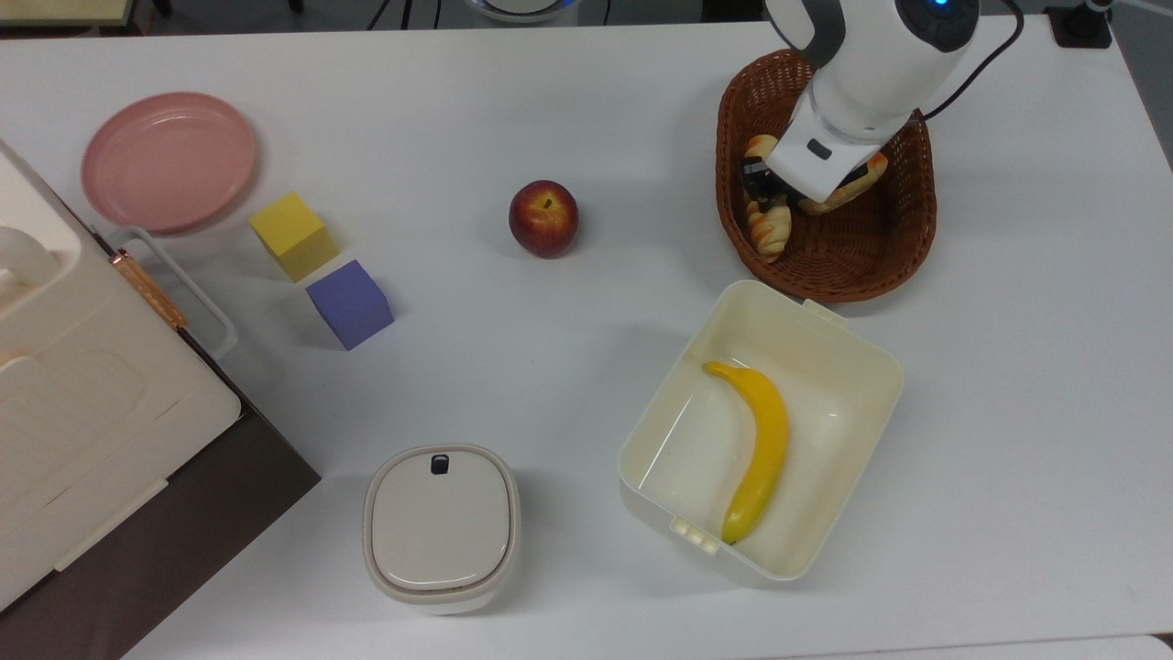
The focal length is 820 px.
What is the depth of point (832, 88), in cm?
66.9
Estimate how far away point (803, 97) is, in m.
0.71
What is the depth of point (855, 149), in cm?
69.9
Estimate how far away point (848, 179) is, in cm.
85.0
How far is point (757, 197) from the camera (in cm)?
86.6
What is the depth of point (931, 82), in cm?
61.1
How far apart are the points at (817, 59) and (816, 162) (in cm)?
8.7
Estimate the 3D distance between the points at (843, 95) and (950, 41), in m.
0.09
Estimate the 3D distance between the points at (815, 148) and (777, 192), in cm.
15.1
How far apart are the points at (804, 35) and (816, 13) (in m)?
0.02
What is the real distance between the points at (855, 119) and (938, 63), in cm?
9.0
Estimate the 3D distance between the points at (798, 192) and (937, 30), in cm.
32.3
